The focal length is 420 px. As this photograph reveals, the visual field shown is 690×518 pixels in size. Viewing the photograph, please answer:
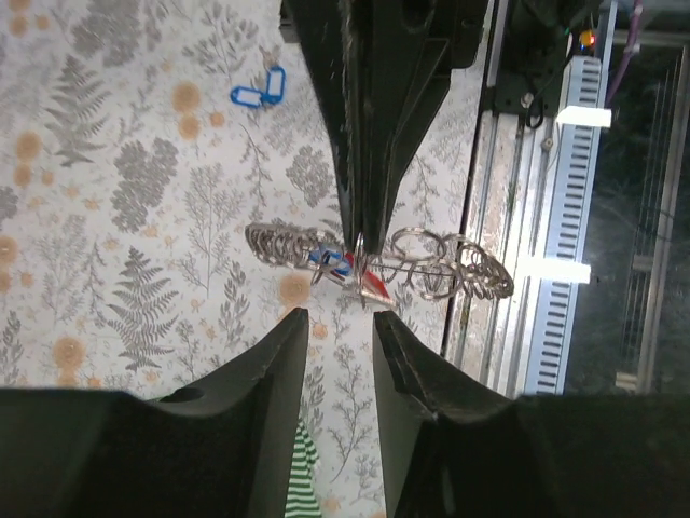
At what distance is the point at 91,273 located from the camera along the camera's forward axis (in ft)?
1.783

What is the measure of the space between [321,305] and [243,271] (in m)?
0.107

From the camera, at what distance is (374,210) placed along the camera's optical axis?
0.142 metres

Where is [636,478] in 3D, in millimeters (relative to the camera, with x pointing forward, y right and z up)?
(29, 20, -15)

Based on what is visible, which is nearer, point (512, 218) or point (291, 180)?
point (512, 218)

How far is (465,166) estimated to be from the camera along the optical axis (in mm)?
482

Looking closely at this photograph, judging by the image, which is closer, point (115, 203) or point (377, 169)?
point (377, 169)

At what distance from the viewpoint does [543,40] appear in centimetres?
44.6

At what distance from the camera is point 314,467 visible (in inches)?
18.94

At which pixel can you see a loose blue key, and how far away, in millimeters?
(276, 83), 517 millimeters

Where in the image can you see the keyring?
(432,266)

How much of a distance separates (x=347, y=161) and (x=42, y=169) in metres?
0.605

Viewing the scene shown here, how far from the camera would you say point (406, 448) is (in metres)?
0.067

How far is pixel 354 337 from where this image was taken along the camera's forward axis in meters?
0.488

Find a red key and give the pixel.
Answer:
[373,283]

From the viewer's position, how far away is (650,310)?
1.449 feet

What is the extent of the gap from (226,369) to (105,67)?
62.9cm

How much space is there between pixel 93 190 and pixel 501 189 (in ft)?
1.700

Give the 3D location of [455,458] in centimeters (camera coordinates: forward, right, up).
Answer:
(4.8, 1.2, -2.2)

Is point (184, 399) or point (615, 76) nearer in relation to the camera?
point (184, 399)
